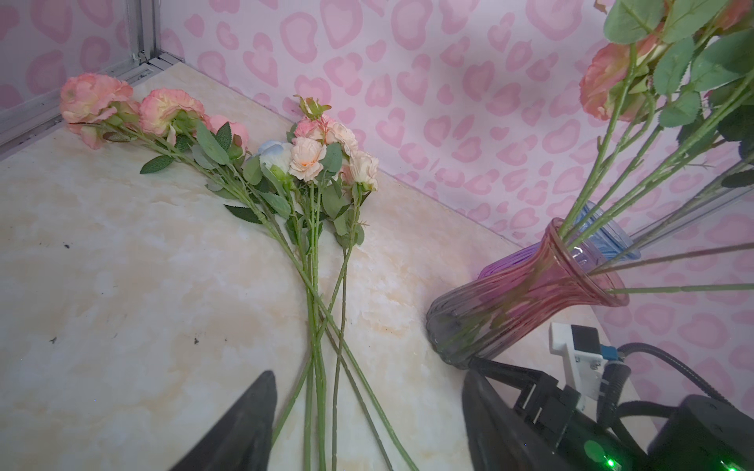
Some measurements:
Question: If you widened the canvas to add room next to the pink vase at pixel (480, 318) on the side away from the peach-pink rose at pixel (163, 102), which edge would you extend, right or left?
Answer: right

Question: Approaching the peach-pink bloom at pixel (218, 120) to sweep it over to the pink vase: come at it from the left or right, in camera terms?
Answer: left

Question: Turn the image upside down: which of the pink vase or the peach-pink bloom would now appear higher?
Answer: the pink vase

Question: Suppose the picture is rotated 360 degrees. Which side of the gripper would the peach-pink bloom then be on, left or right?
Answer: left

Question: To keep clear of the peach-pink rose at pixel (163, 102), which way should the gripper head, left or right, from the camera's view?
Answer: right

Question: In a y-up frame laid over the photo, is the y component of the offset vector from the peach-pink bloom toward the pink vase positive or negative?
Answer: negative

